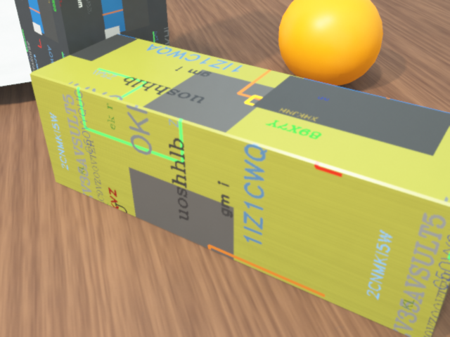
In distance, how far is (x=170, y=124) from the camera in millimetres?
222

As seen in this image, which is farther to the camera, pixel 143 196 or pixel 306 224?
pixel 143 196

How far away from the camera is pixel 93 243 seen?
0.840 feet

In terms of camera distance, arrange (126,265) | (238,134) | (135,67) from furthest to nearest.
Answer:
1. (135,67)
2. (126,265)
3. (238,134)

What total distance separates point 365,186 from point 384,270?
0.04 metres

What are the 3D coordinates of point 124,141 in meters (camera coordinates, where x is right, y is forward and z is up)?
(-0.048, 0.245, 0.013)

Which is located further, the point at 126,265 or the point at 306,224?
the point at 126,265

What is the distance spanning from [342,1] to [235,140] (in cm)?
19.7

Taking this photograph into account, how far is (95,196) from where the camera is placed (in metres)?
0.28

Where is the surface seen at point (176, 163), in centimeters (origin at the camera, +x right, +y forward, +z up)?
(-2.2, 23.3, 0.2)

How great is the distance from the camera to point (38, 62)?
34.2 cm

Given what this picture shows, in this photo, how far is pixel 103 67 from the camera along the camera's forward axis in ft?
0.86

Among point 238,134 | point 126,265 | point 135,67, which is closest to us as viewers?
point 238,134

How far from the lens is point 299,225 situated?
0.21 meters

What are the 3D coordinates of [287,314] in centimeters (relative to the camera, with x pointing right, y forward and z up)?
(2.7, 21.8, -6.2)

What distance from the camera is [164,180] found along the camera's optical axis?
0.798 feet

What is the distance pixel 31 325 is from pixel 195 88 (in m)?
0.13

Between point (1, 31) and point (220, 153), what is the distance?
14.71 inches

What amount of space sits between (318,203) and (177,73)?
102 millimetres

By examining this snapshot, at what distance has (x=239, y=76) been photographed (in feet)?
0.83

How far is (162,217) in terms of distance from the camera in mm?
259

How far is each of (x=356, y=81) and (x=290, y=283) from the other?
224mm
